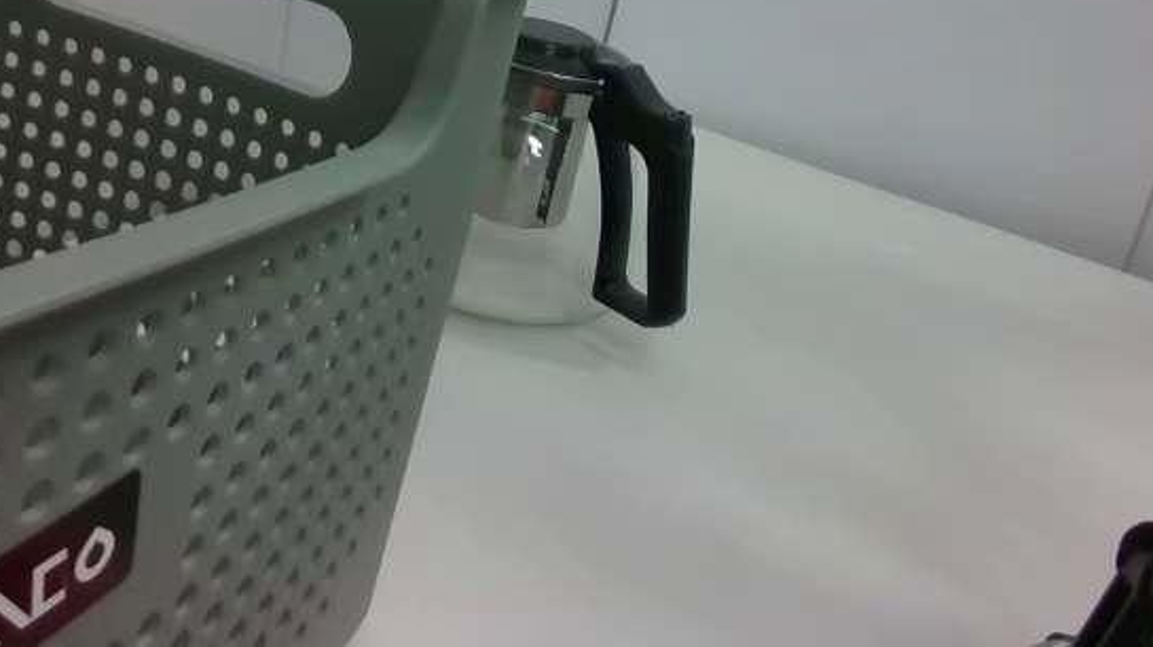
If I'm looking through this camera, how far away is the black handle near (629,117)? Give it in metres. 0.528 m
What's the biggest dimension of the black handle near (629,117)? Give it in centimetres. 10.8 cm
